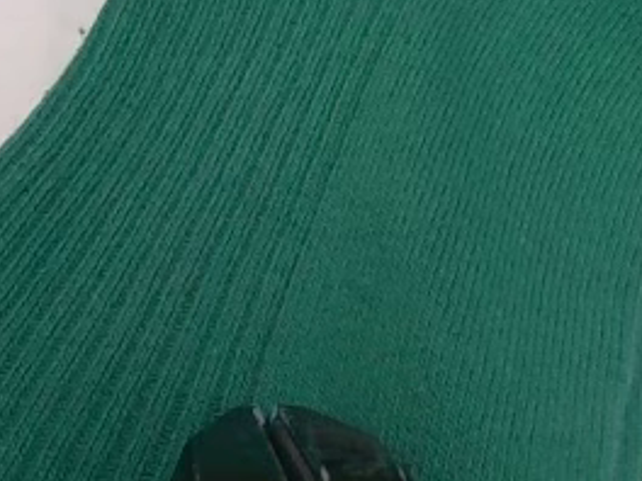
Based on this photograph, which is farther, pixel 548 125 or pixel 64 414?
pixel 548 125

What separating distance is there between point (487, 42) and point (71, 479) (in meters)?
0.082

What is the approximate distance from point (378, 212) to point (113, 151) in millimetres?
32

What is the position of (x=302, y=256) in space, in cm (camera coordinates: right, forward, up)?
(-0.2, 11.0, -0.2)

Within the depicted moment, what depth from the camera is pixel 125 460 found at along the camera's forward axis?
8.8cm

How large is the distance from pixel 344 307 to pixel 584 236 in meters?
0.032

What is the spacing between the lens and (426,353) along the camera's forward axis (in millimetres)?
105

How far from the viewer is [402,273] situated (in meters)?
0.111

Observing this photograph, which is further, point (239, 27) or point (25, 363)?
point (239, 27)

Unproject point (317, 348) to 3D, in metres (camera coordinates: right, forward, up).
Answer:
(-0.001, 0.102, -0.012)

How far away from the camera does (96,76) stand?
118 millimetres

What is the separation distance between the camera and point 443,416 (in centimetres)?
10.1

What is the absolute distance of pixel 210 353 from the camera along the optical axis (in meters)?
0.099

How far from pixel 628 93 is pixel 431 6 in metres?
0.028

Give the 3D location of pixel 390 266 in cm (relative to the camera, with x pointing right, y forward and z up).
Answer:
(0.8, 11.1, -0.3)

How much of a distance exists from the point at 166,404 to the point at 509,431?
36 millimetres

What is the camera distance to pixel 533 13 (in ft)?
0.459

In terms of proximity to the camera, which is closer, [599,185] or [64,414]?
[64,414]

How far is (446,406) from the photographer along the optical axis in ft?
0.334

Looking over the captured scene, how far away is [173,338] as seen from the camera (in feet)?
0.324
